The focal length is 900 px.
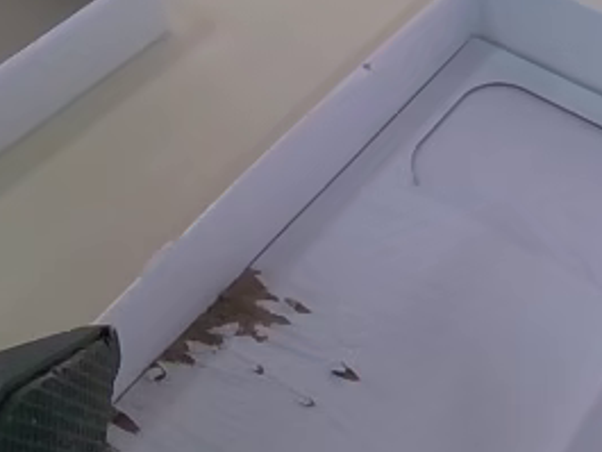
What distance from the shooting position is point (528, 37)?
9.24 inches

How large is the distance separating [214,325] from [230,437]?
2.6 centimetres

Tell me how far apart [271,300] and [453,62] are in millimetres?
88

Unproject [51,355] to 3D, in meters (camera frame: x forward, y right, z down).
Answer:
(0.088, -0.024, 0.013)

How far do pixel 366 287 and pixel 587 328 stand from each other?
4.8 centimetres

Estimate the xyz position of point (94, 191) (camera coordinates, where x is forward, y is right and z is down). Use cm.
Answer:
(21.9, -4.9, -0.8)

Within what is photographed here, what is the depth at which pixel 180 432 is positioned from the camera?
0.17 m

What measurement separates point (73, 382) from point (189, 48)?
17.5cm

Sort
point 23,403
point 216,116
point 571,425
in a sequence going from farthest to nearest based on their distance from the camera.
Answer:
point 216,116 > point 571,425 > point 23,403

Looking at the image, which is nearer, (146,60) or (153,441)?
(153,441)

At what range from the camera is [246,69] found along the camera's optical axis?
0.24 metres

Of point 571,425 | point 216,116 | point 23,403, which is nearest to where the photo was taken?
point 23,403

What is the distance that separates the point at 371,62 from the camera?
217 mm

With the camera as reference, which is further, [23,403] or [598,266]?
[598,266]

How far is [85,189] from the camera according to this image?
0.22 metres

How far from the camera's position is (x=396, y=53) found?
0.22 m

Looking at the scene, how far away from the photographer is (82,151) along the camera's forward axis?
0.23m

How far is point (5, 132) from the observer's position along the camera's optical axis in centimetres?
22.3

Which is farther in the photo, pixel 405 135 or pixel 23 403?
pixel 405 135

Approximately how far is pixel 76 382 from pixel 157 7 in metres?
0.18

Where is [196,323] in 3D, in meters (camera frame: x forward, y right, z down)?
(0.190, -0.022, 0.021)

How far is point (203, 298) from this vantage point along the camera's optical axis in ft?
0.63

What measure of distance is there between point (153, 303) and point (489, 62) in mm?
115
